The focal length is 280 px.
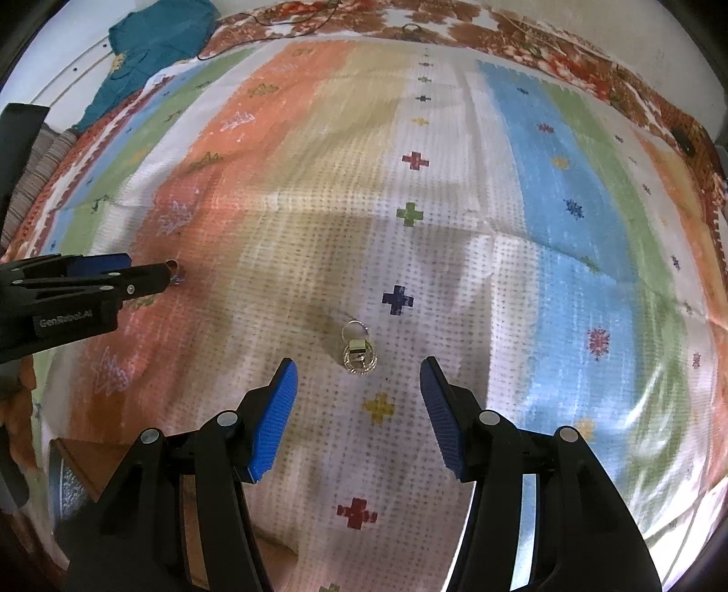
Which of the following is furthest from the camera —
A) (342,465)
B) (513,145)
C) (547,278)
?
(513,145)

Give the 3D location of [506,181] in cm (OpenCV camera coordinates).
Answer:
(10.9, -8.9, 18.1)

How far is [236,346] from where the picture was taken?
14.6 centimetres

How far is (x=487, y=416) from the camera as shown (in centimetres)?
7.2

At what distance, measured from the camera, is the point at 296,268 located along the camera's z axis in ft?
0.531

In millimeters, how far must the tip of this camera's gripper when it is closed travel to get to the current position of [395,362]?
18

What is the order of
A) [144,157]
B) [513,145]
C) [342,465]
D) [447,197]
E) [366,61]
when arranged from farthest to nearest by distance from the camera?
1. [366,61]
2. [144,157]
3. [513,145]
4. [447,197]
5. [342,465]

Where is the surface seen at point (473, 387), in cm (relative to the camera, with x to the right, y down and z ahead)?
(5.6, 4.5, 13.0)

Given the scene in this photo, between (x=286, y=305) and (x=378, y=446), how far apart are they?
0.090 meters

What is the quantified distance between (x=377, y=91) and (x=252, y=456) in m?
0.318

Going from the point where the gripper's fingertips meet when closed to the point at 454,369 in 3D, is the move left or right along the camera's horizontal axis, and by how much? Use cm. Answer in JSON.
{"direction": "right", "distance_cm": 4.5}

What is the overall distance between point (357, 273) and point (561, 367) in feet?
0.440

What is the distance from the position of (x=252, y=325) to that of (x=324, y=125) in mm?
185

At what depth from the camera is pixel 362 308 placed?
14.9 cm

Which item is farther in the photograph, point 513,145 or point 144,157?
point 144,157

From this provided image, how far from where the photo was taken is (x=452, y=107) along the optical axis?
22.3 centimetres

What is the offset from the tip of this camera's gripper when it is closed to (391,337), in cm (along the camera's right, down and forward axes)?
(1.3, -1.6, 1.3)

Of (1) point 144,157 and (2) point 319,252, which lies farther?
(1) point 144,157

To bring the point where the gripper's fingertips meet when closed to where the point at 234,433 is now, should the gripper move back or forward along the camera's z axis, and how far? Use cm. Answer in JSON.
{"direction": "back", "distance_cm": 6.1}

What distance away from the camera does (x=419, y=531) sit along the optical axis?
0.327ft

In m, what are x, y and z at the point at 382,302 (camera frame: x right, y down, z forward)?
(0.010, 0.002, 0.150)

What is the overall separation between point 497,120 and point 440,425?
0.282m

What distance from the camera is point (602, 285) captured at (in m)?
0.148

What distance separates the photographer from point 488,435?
66 millimetres

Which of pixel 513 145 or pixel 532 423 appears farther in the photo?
pixel 513 145

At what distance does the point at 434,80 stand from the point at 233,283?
0.313 meters

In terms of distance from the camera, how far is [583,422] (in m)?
0.118
